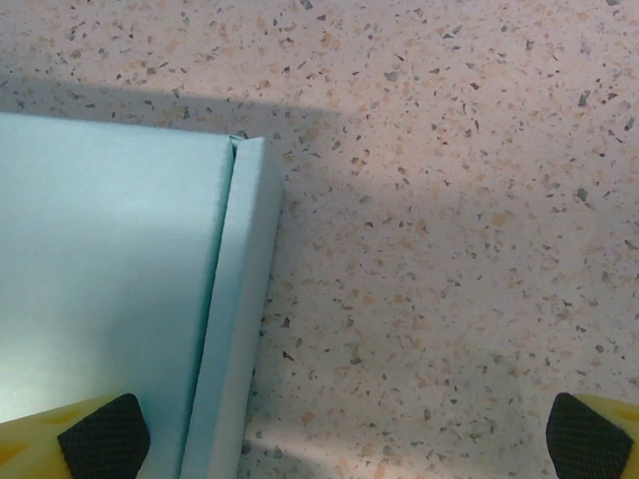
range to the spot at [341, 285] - 13.7 centimeters
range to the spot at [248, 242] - 10.6 centimeters
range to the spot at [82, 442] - 7.5 centimeters
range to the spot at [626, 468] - 6.6 centimeters
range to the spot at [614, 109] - 13.7 centimeters
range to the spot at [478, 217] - 13.6 centimeters
